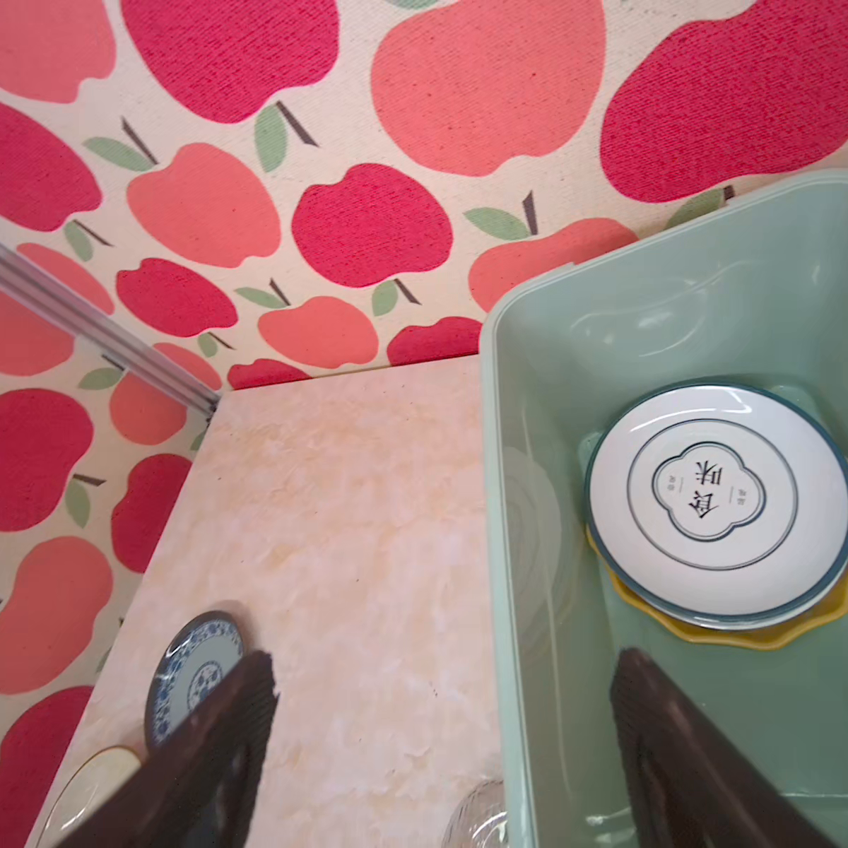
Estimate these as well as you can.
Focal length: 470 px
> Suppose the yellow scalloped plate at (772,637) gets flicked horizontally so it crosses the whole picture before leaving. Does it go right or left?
Left.
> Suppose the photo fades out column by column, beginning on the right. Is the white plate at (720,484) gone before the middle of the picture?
Yes.
